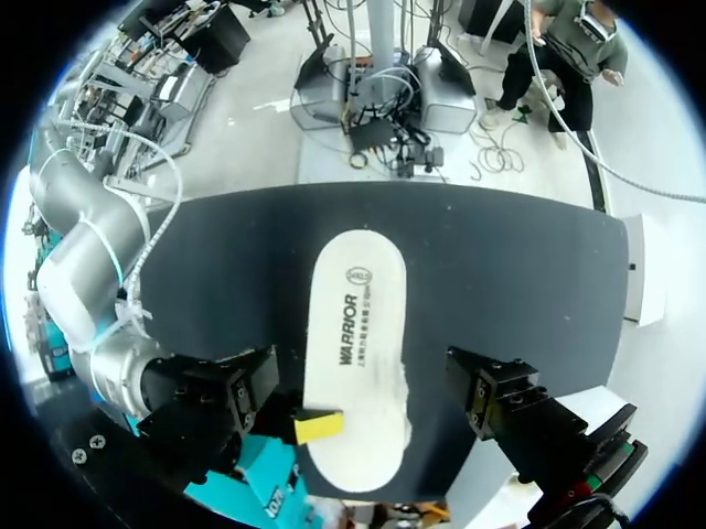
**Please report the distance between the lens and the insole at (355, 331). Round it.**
about 16 centimetres

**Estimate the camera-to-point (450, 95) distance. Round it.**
about 70 centimetres

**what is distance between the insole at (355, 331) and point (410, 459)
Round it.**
about 38 centimetres

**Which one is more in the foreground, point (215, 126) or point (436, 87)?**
point (436, 87)

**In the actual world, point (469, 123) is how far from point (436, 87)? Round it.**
about 23 centimetres

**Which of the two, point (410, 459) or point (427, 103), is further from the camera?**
point (427, 103)

